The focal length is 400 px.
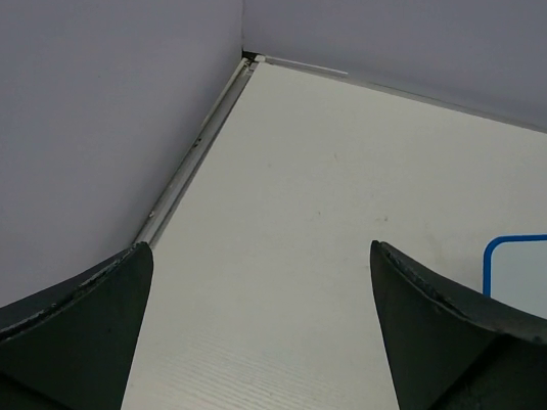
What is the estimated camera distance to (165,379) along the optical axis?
0.436 metres

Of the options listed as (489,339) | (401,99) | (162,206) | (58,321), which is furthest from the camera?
(401,99)

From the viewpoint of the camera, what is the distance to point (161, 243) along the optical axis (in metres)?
0.534

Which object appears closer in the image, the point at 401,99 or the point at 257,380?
the point at 257,380

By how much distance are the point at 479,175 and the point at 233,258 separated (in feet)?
1.339

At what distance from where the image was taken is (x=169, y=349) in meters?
0.455

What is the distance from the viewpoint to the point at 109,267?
0.117 metres

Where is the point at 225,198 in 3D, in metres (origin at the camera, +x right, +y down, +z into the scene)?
(-0.069, -0.009, 0.581)

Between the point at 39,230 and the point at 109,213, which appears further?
the point at 109,213

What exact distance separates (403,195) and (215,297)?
1.023 ft

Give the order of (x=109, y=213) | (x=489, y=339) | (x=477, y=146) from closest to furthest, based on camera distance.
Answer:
(x=489, y=339) < (x=109, y=213) < (x=477, y=146)

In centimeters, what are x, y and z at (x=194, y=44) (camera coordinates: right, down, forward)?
(-12.0, -24.4, 61.0)

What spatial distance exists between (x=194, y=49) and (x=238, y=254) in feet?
1.059

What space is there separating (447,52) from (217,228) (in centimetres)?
50.1

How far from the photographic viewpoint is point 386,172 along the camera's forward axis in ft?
2.047

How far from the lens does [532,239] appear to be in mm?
386

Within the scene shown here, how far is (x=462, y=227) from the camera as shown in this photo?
570 millimetres

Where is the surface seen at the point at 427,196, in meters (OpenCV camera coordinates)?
(0.231, -0.012, 0.599)

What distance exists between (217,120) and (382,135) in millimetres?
281

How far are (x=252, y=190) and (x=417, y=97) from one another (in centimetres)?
37.9

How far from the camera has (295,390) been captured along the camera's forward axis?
43.5 centimetres

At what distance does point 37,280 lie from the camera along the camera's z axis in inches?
16.53

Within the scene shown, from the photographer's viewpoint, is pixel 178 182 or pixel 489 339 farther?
pixel 178 182
